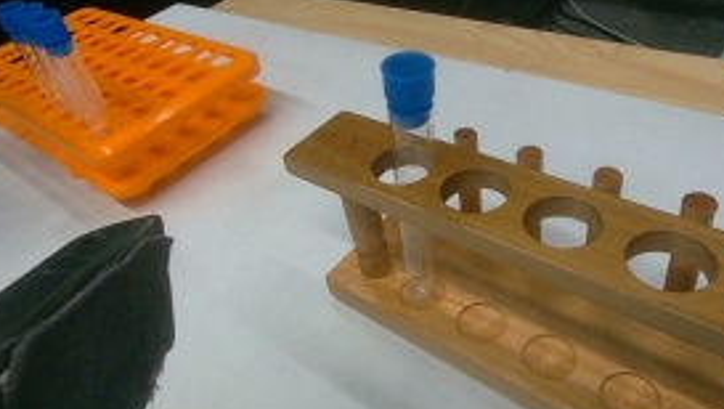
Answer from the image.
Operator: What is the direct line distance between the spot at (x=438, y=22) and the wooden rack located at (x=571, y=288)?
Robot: 410 mm
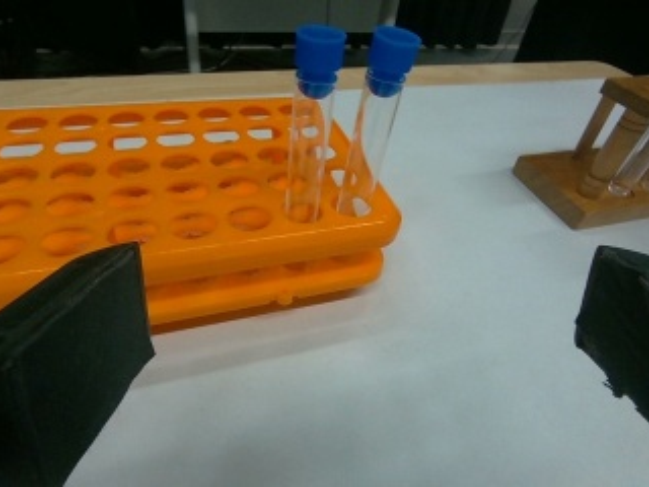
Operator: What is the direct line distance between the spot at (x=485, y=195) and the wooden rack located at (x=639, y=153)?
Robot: 94 mm
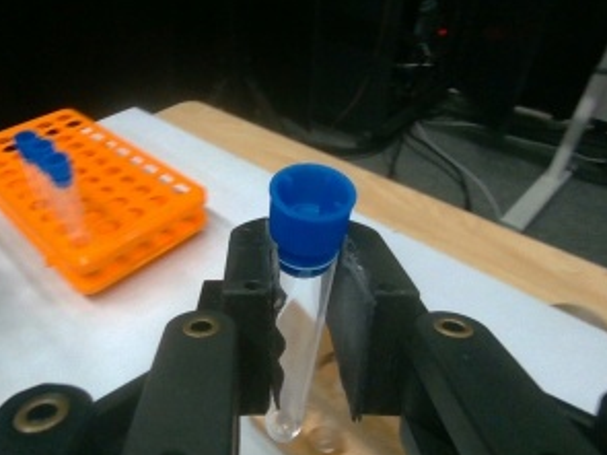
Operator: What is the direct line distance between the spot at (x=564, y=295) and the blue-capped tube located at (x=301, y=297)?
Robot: 370 mm
